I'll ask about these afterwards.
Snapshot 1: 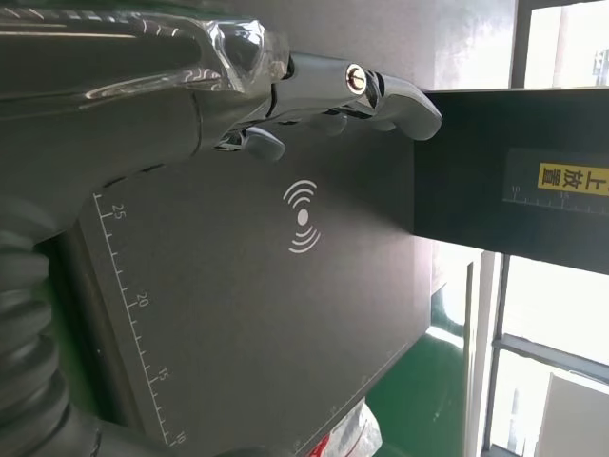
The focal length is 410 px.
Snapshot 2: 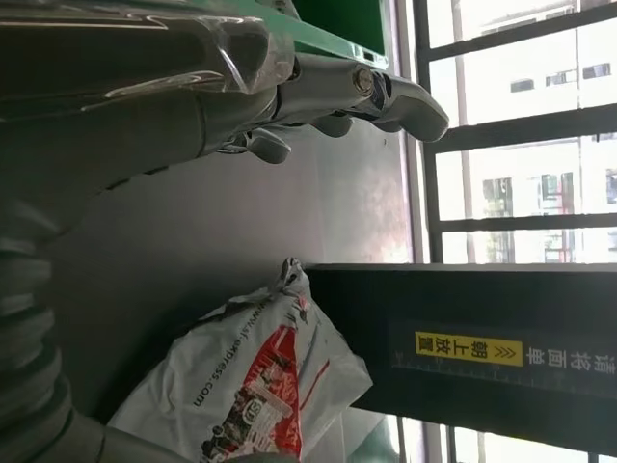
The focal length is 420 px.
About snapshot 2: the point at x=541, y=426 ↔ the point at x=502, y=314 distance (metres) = 0.11
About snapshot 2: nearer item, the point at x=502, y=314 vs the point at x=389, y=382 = point at x=502, y=314
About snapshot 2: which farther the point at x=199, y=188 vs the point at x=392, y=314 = point at x=392, y=314
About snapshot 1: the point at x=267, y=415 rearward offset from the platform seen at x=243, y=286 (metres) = 0.05
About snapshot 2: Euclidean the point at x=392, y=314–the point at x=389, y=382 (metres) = 0.08
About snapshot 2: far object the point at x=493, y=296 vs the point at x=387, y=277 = point at x=387, y=277
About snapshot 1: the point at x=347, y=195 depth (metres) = 0.38
